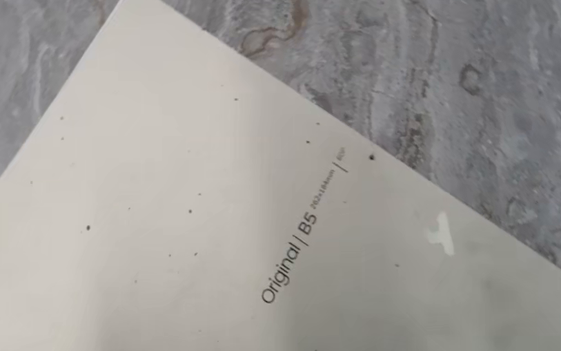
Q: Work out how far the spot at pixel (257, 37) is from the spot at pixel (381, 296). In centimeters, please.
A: About 12.6 cm apart.
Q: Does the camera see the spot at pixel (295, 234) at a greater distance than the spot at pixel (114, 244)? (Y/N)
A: Y
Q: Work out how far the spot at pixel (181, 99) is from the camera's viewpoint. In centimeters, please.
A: 21.3 cm, roughly.
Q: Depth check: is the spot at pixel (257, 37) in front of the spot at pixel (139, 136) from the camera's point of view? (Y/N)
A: N
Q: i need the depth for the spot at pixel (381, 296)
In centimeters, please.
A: It's roughly 22.8 cm from the lens.
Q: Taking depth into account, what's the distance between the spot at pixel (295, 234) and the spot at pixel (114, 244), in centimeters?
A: About 8.2 cm apart.
